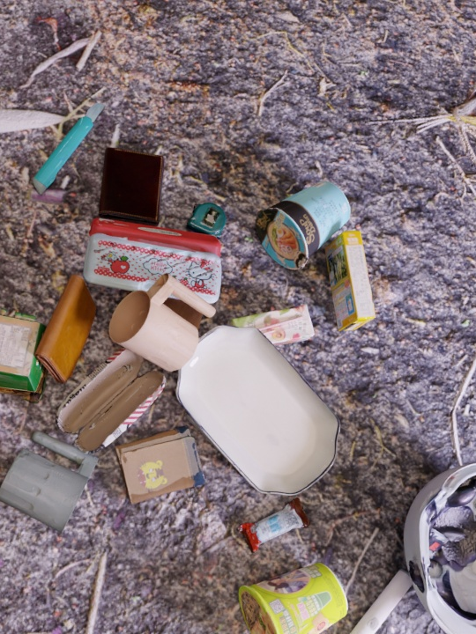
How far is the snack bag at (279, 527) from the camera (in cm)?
118.1
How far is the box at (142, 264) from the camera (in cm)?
119.7
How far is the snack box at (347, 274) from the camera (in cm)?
125.0
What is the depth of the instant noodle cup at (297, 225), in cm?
125.9
